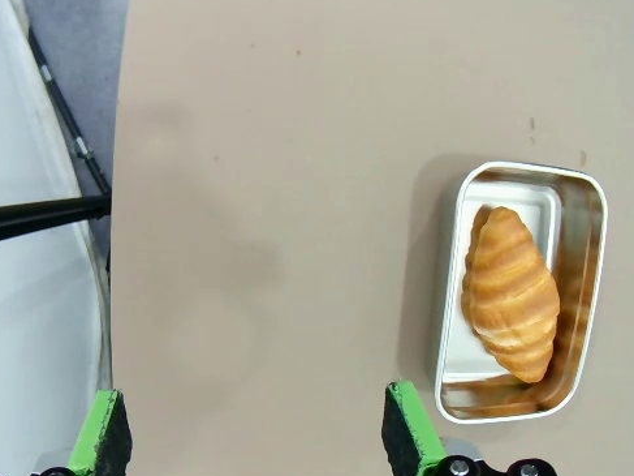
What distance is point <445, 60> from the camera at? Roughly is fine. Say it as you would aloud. thirty-four centimetres
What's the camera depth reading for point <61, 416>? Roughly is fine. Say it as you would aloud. eighty-three centimetres
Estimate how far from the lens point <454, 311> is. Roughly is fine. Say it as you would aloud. thirty-seven centimetres
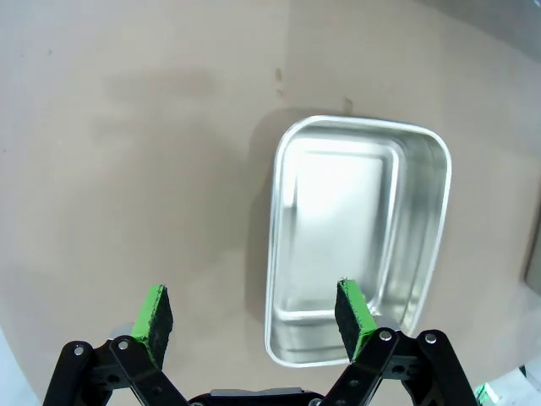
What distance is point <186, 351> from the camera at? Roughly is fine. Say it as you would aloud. twenty-seven centimetres
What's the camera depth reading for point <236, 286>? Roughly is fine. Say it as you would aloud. twenty-six centimetres
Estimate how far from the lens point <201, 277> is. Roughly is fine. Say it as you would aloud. twenty-five centimetres
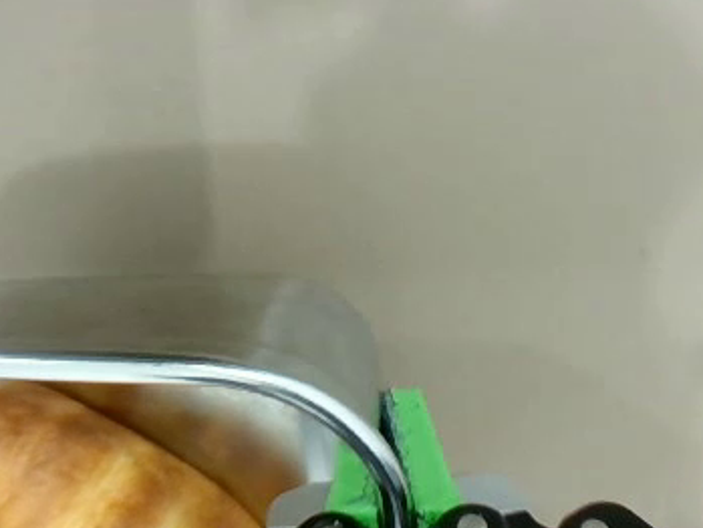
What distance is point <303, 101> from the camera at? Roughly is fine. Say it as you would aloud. eighteen centimetres
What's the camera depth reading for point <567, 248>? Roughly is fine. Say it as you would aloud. nineteen centimetres
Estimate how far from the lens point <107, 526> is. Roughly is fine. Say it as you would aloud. sixteen centimetres
